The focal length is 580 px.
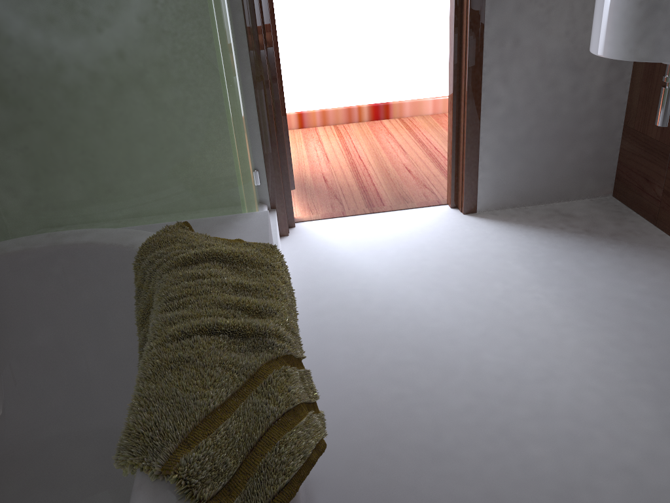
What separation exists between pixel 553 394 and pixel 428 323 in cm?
44

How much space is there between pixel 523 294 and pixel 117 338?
4.11 feet

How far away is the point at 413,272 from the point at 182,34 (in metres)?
1.14

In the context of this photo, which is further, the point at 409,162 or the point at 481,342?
the point at 409,162

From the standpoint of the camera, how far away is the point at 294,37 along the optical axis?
357cm

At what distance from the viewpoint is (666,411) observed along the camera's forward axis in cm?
141

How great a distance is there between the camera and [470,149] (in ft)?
7.70

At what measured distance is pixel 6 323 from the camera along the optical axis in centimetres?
138

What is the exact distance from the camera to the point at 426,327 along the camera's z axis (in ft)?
5.87

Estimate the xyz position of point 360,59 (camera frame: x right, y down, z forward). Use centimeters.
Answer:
(16, -121, 368)

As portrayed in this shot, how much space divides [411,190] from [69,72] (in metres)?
1.71

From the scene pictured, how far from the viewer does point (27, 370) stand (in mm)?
1411

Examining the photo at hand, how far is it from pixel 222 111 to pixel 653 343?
1339 millimetres

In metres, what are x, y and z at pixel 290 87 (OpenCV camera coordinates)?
(-0.28, -1.05, 3.71)

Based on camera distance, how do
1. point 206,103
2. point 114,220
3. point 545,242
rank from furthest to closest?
point 545,242 → point 114,220 → point 206,103

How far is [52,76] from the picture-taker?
1345 mm

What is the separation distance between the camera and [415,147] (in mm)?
3298

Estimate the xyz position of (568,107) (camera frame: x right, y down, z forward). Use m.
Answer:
(0.93, -0.58, 2.31)

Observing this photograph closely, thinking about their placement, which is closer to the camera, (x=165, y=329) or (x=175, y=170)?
(x=165, y=329)

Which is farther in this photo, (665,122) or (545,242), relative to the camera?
(545,242)

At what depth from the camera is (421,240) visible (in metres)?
2.30

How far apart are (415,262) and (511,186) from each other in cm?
63

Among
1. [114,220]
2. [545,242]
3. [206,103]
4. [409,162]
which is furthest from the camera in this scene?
[409,162]
